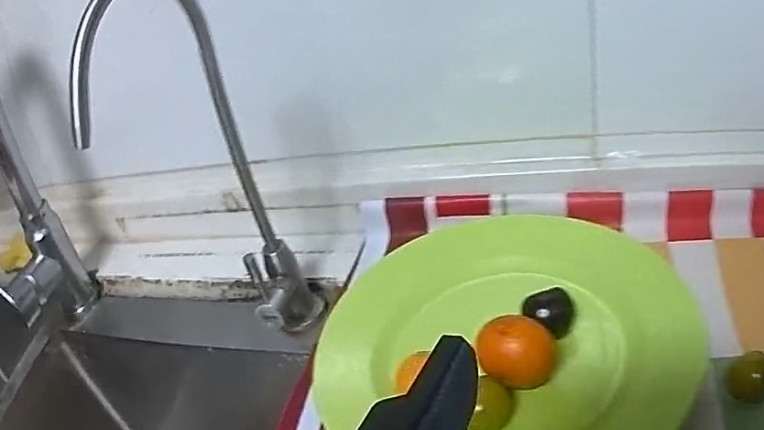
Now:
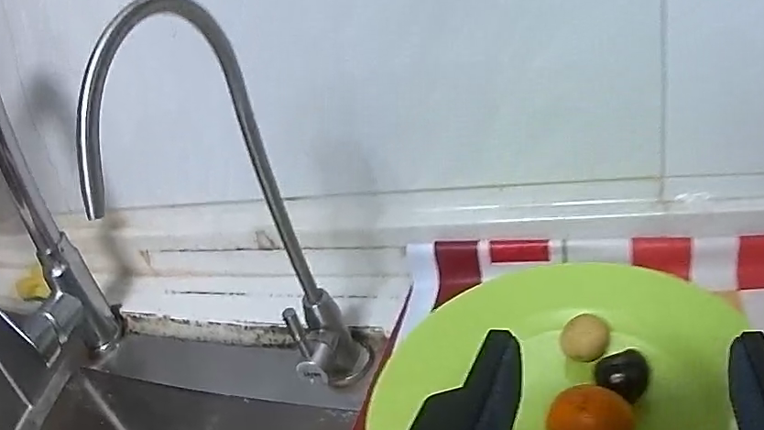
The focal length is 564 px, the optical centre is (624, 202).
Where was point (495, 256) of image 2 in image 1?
[440, 210]
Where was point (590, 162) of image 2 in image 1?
[528, 122]
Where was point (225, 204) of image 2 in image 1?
[196, 170]
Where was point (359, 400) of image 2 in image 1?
[311, 343]
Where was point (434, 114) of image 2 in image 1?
[385, 78]
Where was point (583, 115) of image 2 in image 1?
[520, 77]
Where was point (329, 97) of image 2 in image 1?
[291, 65]
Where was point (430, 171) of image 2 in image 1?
[382, 133]
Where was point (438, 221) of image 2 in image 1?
[389, 179]
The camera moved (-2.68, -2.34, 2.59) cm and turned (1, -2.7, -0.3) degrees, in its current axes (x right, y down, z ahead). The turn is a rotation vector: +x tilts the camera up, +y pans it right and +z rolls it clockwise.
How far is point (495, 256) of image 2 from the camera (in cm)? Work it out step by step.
In image 1: (440, 210)
Lens distortion: small
Corrected for the turn = (440, 210) rotated by (-1, 2.7, 0.3) degrees = (469, 219)
Parallax in y = 219 - 256 = -37 px
Pixels from centre = 219 - 202 = 17 px
Depth = (focal length * move down - pixels from centre * move ahead) / parallax = (564 * (-2.34) - 17 * 2.59) / (-37) = (-1319.76 - 44.03) / (-37) = -1363.79 / (-37) = 36.9 cm
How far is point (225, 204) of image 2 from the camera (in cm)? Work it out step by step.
In image 1: (196, 170)
Lens distortion: too large to triangulate
Depth: about 36.9 cm
